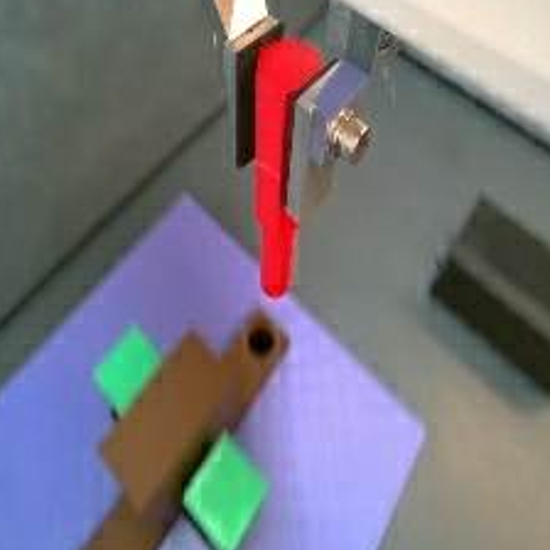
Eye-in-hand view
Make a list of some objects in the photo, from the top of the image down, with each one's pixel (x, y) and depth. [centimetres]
- brown block: [261, 344], 28.5 cm
- green block: [128, 367], 21.0 cm
- brown block: [163, 438], 17.1 cm

